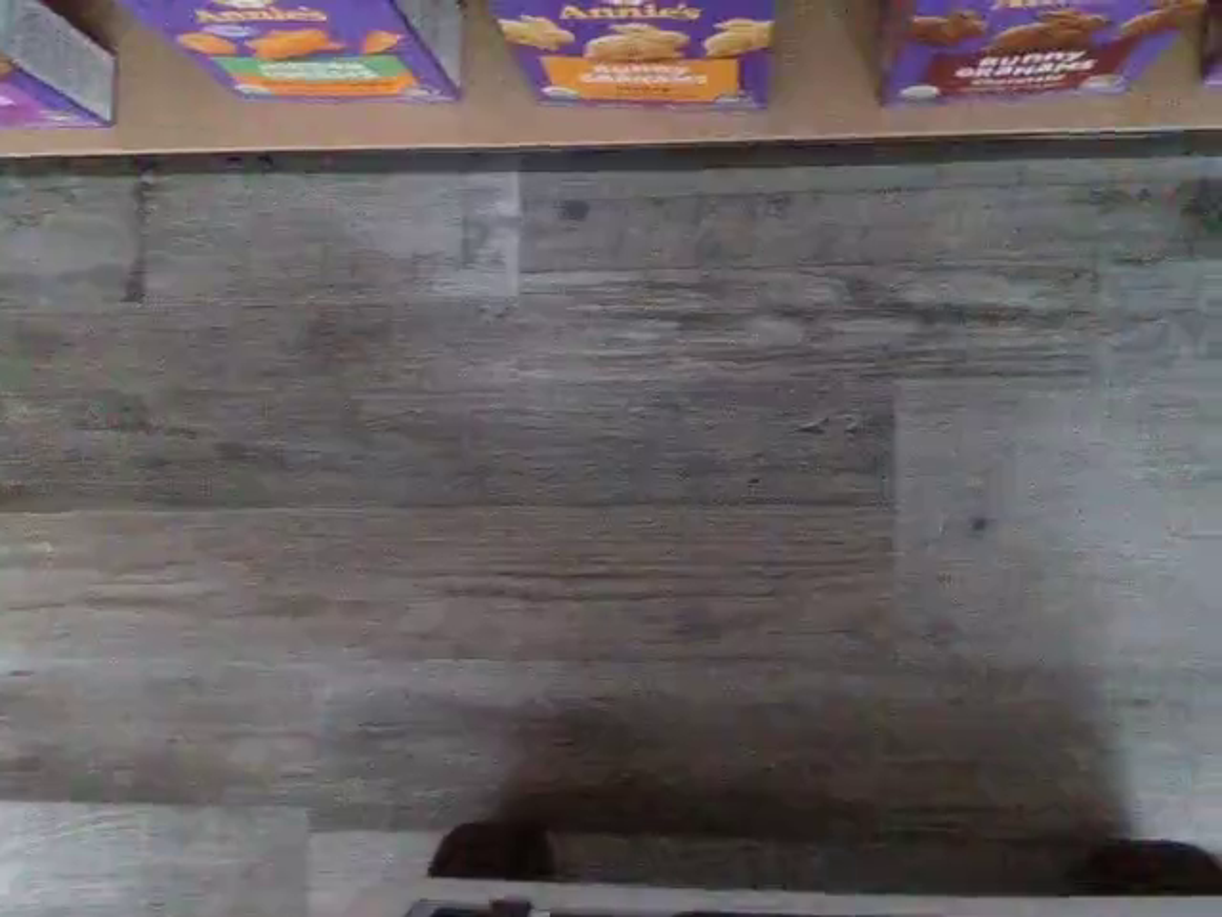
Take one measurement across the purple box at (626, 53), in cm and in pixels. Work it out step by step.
Real size ≈ 13.4 cm
Edge pixels: (516, 53), (770, 53)
Size in pixels = 770 − 516 = 254 px
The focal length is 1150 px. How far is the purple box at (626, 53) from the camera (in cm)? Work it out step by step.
Depth = focal length × real size ÷ size in pixels = 1150 × 13.4 ÷ 254 = 60.7 cm
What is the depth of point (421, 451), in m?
0.78
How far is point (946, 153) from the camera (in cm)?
74.9
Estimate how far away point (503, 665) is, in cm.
77.0
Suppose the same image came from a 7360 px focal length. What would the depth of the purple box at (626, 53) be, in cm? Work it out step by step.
Depth = focal length × real size ÷ size in pixels = 7360 × 13.4 ÷ 254 = 388.3 cm
